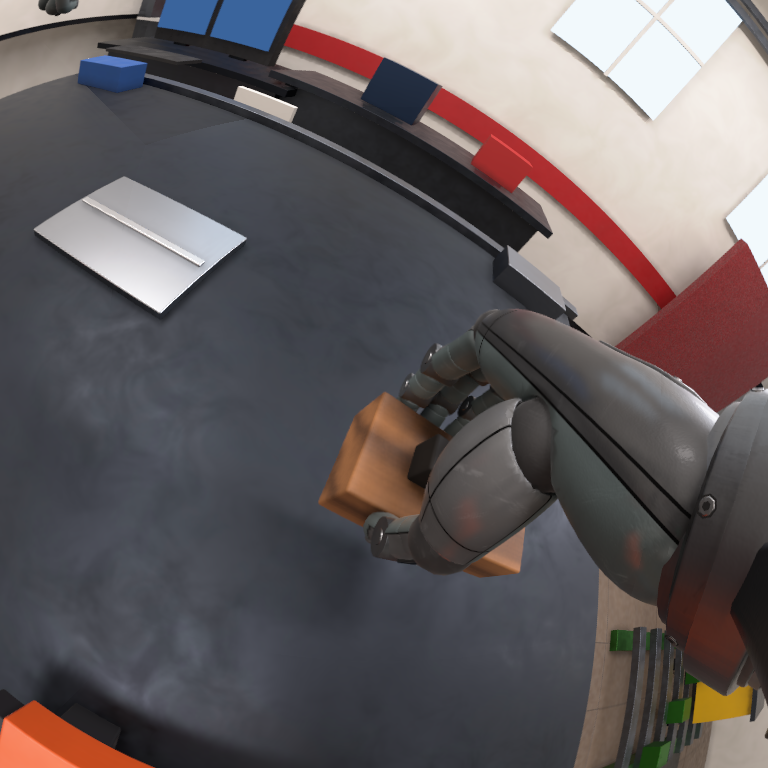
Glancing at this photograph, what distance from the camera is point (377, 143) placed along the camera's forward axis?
4.593 ft

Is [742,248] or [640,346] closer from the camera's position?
[742,248]

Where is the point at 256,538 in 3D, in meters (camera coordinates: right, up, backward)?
(-0.107, -0.129, -0.264)

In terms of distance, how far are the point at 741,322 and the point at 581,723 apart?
132.47 inches

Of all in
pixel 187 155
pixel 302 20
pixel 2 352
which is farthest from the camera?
pixel 302 20

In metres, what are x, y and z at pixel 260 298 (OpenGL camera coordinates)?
(-0.150, 0.104, -0.402)

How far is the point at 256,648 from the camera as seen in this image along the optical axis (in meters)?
0.211

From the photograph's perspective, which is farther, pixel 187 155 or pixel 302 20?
pixel 302 20

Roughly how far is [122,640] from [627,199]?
3221mm

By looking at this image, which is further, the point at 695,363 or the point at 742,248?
the point at 695,363

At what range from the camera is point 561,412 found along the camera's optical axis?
75mm

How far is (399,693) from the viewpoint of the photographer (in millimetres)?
233

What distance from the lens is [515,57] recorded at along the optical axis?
1.550 meters

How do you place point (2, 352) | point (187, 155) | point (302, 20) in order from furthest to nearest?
point (302, 20), point (187, 155), point (2, 352)

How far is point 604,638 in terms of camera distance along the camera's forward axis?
4.370 feet

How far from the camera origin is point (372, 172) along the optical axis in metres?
0.749

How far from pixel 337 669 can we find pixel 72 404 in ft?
1.078

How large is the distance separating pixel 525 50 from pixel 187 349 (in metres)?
2.764

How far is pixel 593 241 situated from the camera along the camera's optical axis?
236.6cm

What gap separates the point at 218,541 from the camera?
247 millimetres

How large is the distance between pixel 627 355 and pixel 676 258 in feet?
11.046

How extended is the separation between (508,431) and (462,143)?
2.781 meters

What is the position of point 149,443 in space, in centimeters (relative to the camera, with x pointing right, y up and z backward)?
(-20.4, -5.2, -25.7)
